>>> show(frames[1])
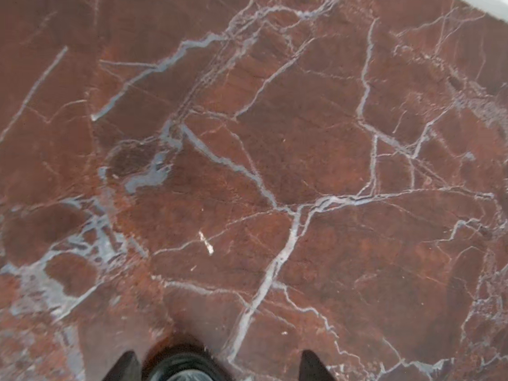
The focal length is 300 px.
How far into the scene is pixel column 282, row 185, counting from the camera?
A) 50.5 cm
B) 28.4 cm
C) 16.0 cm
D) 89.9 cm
C) 16.0 cm
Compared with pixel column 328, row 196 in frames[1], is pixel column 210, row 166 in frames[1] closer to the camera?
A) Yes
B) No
A) Yes
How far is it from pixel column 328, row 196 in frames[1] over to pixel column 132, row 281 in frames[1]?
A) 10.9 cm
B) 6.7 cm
A) 10.9 cm
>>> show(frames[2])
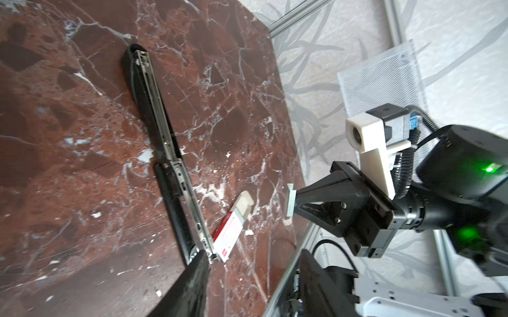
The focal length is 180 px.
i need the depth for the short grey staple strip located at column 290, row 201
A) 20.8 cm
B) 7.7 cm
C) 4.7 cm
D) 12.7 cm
A) 20.8 cm
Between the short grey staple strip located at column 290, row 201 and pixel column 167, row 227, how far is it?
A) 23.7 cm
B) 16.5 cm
B) 16.5 cm
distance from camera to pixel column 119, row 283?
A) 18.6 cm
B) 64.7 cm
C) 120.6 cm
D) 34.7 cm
A) 18.6 cm
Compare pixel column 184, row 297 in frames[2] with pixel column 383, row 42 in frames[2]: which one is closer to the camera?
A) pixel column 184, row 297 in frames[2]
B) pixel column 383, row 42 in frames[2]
A) pixel column 184, row 297 in frames[2]
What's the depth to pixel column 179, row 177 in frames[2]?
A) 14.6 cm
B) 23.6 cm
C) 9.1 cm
B) 23.6 cm
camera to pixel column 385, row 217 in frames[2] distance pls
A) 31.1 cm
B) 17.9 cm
B) 17.9 cm
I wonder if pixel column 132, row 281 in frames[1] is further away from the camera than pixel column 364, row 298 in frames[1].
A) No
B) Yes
A) No
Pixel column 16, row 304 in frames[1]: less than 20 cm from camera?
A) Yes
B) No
A) Yes
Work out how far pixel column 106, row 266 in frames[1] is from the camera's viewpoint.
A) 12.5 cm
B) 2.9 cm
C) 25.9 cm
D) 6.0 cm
A) 12.5 cm
